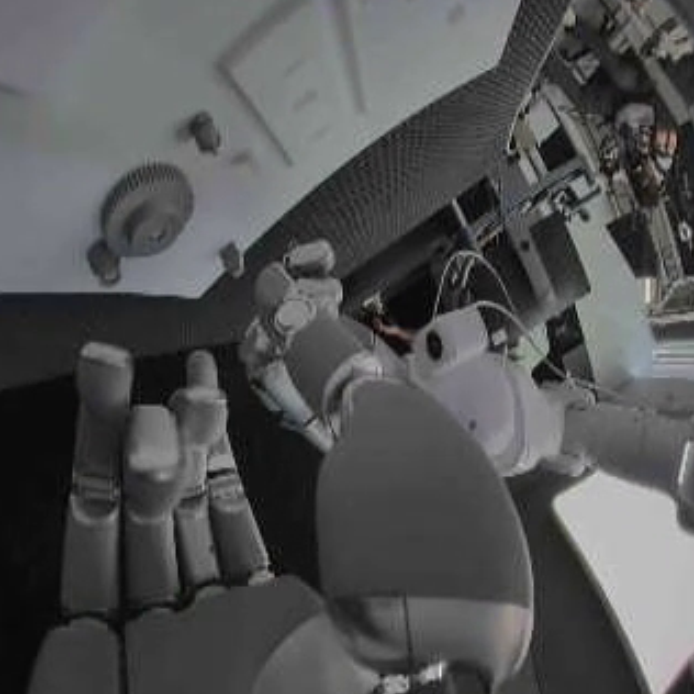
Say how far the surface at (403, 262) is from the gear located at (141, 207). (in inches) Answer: They're about 56.1 in apart.
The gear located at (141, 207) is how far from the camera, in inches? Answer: It's about 5.3 in away.
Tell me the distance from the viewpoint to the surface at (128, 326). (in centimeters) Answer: 25.8 cm.
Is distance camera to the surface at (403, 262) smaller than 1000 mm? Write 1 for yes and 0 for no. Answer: 0
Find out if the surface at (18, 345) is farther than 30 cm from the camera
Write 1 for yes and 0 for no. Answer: 0
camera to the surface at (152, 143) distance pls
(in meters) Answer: Somewhere near 0.124 m.
